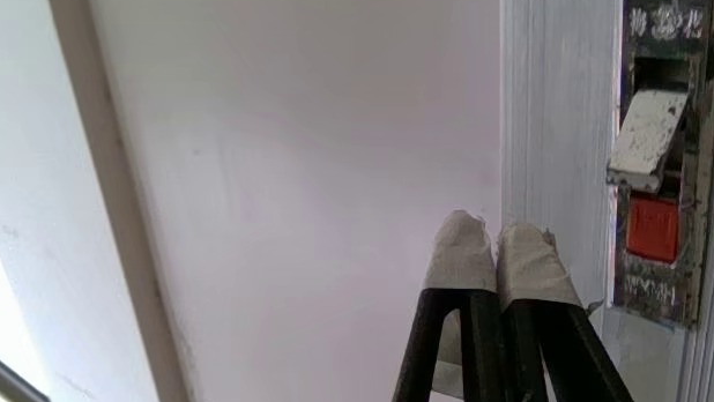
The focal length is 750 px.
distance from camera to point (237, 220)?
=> 736 millimetres
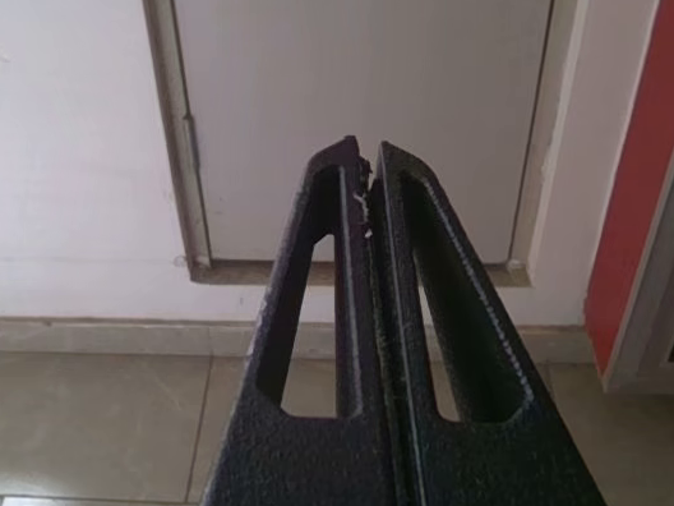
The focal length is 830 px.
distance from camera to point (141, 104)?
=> 1167 millimetres
